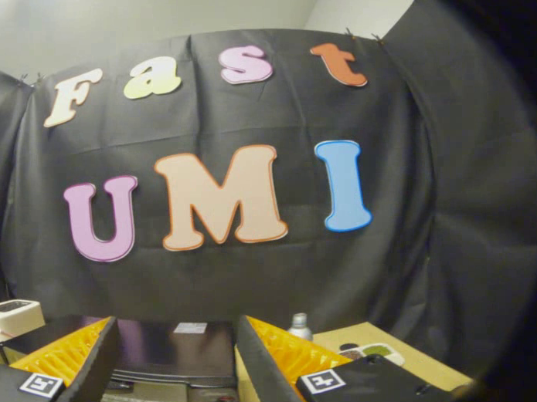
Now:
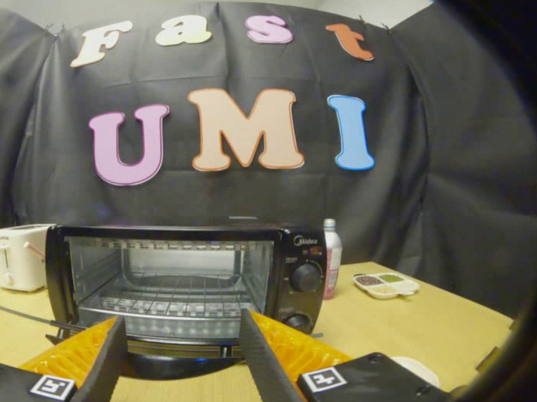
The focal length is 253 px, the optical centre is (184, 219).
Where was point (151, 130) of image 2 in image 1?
[121, 206]
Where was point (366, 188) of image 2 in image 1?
[362, 248]
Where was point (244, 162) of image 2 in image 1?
[219, 238]
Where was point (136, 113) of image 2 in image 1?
[105, 185]
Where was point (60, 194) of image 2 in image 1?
[44, 264]
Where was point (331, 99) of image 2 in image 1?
[319, 147]
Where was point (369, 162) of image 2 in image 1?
[365, 218]
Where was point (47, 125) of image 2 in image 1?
[26, 193]
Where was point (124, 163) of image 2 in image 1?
[99, 239]
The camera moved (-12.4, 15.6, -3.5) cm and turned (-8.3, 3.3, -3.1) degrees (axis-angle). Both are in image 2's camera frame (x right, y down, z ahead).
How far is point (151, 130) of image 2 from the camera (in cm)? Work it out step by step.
In image 1: (121, 206)
Lens distortion: too large to triangulate
Depth by eye: about 77.6 cm
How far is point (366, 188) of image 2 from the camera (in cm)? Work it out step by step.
In image 1: (362, 248)
Lens distortion: too large to triangulate
Depth by eye: about 67.8 cm
